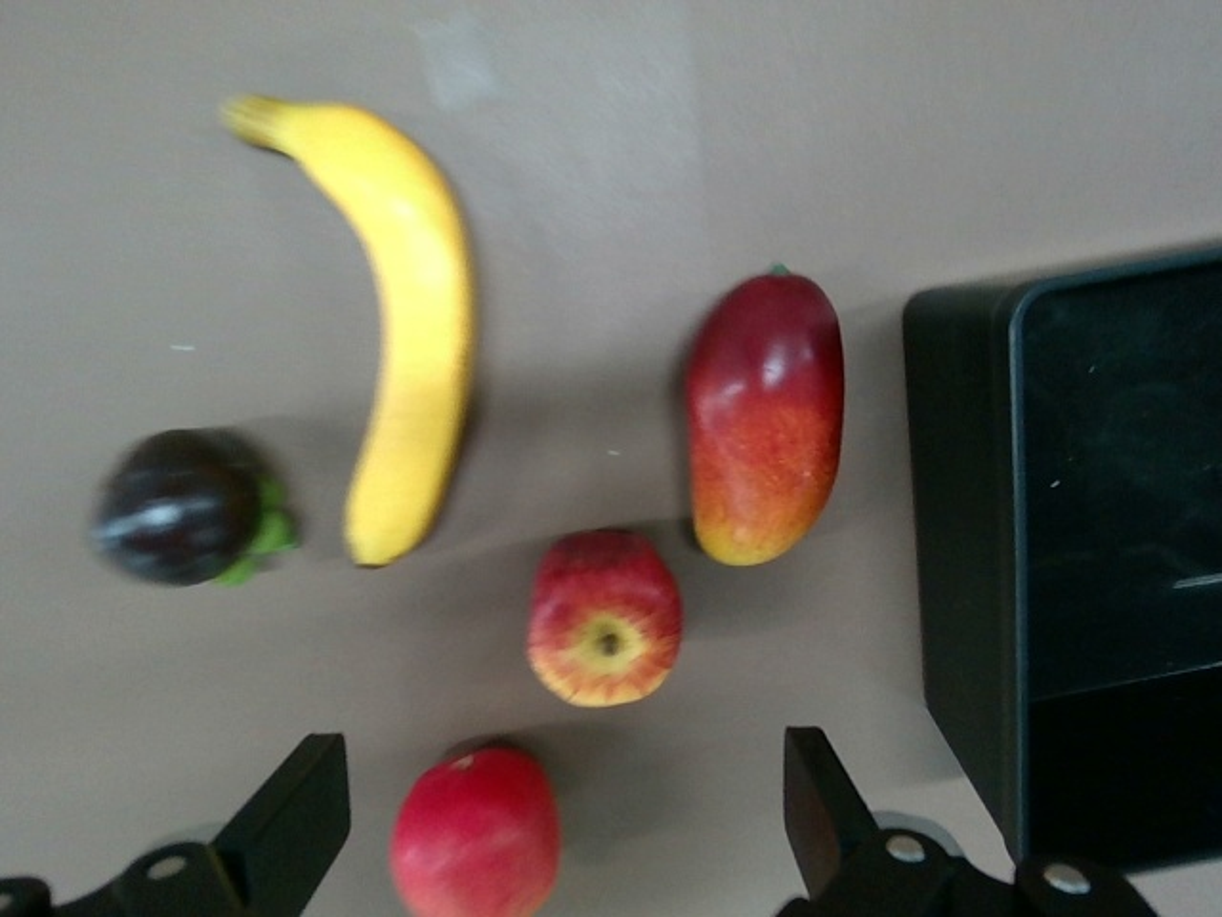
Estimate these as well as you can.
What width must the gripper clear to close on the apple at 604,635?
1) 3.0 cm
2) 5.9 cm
2) 5.9 cm
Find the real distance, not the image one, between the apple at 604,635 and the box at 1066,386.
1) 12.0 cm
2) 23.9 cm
2) 23.9 cm
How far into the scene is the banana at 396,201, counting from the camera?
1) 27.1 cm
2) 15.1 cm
1) 27.1 cm
